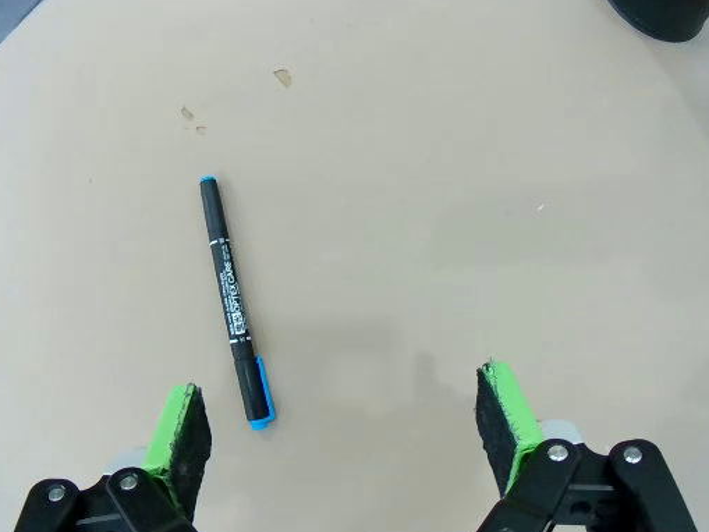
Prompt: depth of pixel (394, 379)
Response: The camera sees pixel (394, 379) at a depth of 9.6 in.

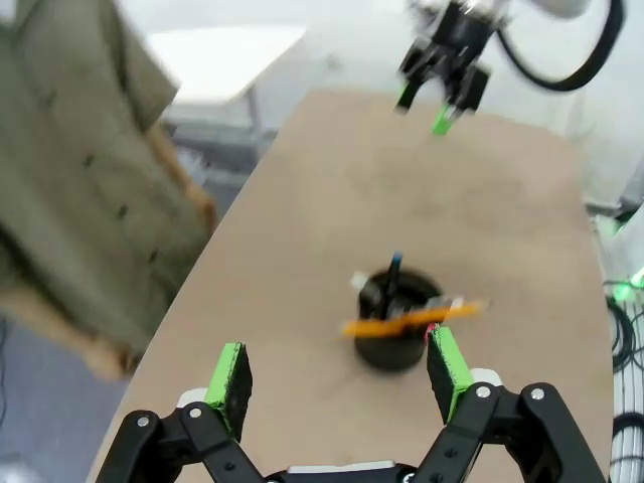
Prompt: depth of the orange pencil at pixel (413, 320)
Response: The camera sees the orange pencil at pixel (413, 320) at a depth of 12.4 in.

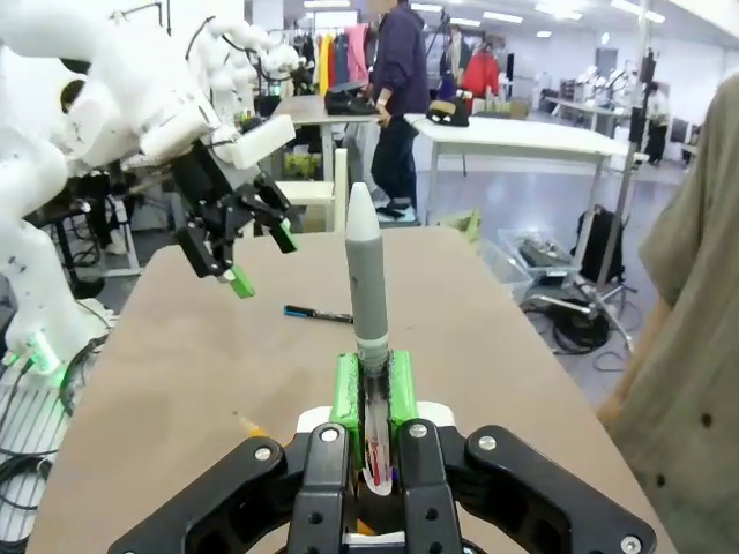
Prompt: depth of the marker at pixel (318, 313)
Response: The camera sees the marker at pixel (318, 313) at a depth of 21.8 in.

